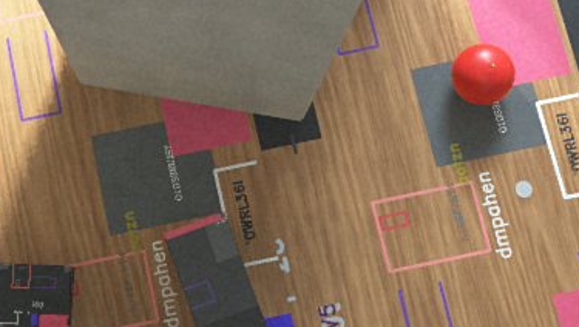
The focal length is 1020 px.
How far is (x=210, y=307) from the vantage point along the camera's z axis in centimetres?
95.3

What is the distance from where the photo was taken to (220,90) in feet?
3.48

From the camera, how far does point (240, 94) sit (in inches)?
42.09

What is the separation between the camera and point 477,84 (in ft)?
3.67

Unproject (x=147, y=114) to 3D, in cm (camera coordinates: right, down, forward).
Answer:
(-15.9, -5.4, 114.0)

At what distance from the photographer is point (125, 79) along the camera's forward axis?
1.08 metres

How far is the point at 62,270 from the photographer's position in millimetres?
1079

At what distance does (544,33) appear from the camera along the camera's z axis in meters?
1.19

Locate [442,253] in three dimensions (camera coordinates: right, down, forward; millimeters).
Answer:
(163, 97, 1144)

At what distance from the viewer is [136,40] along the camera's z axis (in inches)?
36.08

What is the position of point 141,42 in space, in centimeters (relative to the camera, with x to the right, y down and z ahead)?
(-13.4, -11.0, 91.9)

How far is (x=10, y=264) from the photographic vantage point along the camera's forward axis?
1075mm
